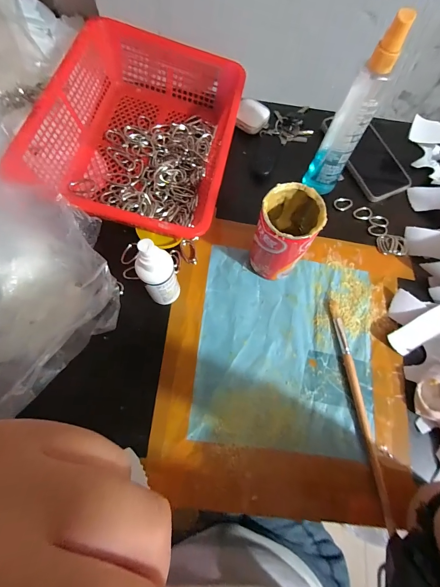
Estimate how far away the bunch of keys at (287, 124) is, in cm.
47.3
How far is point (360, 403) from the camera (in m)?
0.338
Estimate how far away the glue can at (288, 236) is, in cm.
34.6
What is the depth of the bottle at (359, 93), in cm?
35.2
